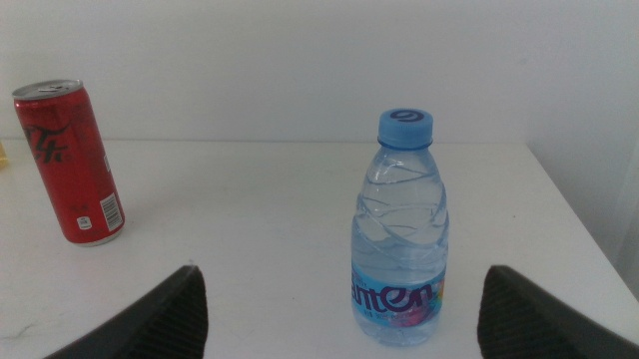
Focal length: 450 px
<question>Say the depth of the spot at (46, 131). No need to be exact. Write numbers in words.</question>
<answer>thirty-eight centimetres</answer>
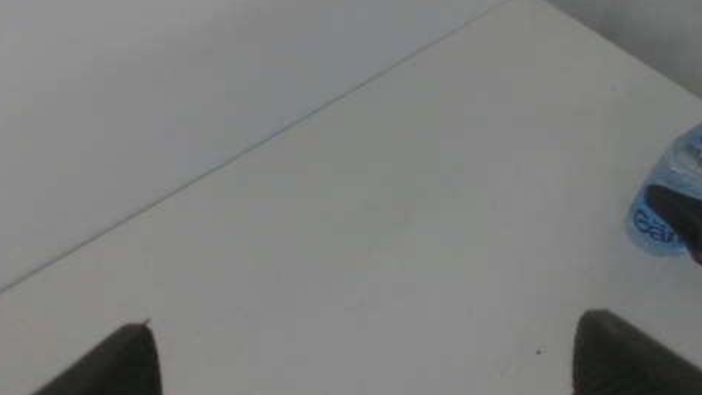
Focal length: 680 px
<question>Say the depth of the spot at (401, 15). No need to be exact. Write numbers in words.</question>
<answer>seventy-five centimetres</answer>
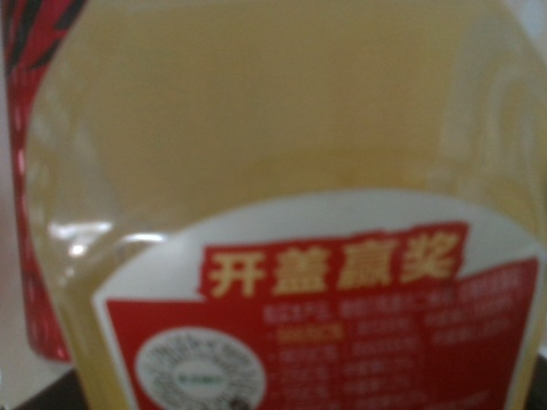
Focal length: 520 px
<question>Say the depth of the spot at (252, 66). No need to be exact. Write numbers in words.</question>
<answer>twenty-one centimetres</answer>
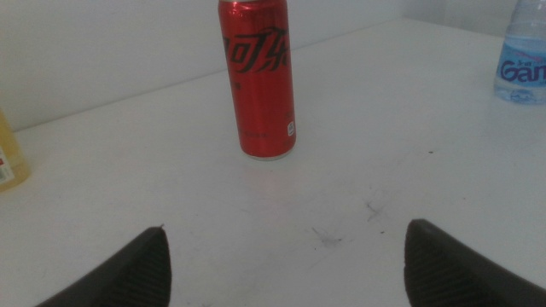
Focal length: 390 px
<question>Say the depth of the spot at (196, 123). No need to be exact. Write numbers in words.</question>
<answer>forty-eight centimetres</answer>
